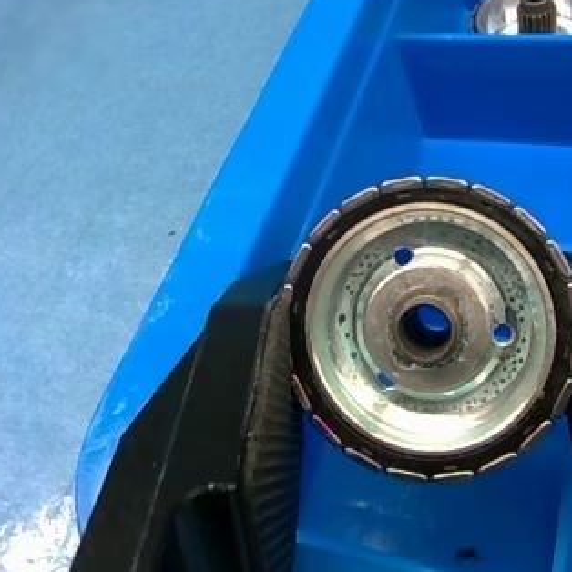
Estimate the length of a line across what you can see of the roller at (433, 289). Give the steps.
Real size ≈ 3.7 cm
Endpoints: (433, 179), (433, 480)
Size in the image = 480 - 179 = 301 px
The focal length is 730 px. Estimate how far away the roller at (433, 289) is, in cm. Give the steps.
Distance = focal length × real size / size in the image = 730 × 3.7 / 301 = 9.0 cm
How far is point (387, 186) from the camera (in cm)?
9.6
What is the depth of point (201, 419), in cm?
7.0
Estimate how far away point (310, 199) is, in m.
0.14
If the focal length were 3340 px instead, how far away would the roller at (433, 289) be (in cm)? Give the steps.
Distance = focal length × real size / size in the image = 3340 × 3.7 / 301 = 41.1 cm
